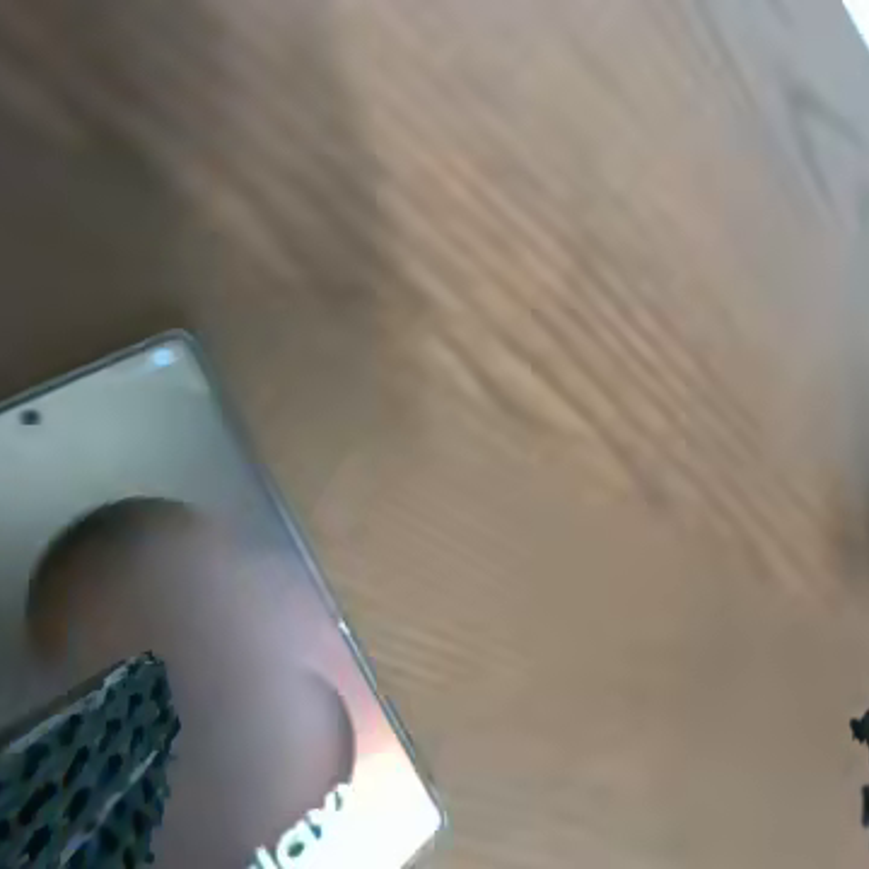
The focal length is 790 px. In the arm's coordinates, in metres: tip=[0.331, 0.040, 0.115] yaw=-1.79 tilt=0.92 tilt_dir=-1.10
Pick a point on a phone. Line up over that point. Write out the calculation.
Phone: pixel (66, 539)
Where the gripper would land: (157, 606)
Offset right in the picture: about -0.020 m
Offset up in the picture: about 0.016 m
Picture right, in the arm's axes = (cos(yaw), sin(yaw)) = (cos(-1.79), sin(-1.79)) = (-0.217, -0.976)
Picture up, in the arm's axes = (-sin(yaw), cos(yaw)) = (0.976, -0.217)
Move = offset right * picture right + offset up * picture up = -0.020 * (-0.217, -0.976) + 0.016 * (0.976, -0.217) = (0.020, 0.016) m
New position = tip + move = (0.331, 0.040) + (0.020, 0.016) = (0.351, 0.056) m
Distance to move = sqrt(0.020^2 + 0.016^2) = 0.026 m
Lined up before the move (within 0.02 m)? 0.026 >= 0.02, so no
